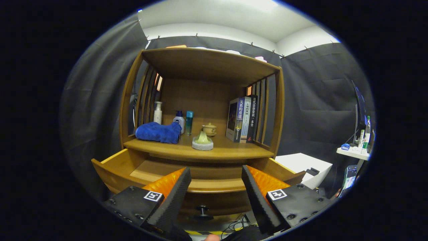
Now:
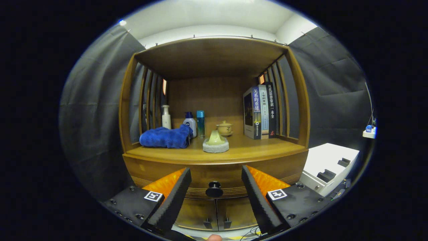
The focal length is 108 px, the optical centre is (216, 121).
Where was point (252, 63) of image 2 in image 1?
[244, 76]
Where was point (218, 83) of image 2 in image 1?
[209, 87]
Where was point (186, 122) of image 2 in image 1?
[176, 119]
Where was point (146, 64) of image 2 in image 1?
[149, 61]
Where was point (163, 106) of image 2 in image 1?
[156, 102]
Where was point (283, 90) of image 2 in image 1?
[265, 104]
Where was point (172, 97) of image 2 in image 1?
[164, 94]
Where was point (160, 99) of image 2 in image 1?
[154, 95]
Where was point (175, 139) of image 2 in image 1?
[169, 135]
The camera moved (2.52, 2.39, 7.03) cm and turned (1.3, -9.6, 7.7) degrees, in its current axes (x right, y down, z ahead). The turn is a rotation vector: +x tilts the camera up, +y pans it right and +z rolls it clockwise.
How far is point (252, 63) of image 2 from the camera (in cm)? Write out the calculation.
Match in image 1: (244, 76)
Lens distortion: too large to triangulate
Depth ≈ 40.2 cm
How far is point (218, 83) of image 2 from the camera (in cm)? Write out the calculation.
Match in image 1: (209, 87)
Lens distortion: too large to triangulate
Depth ≈ 59.6 cm
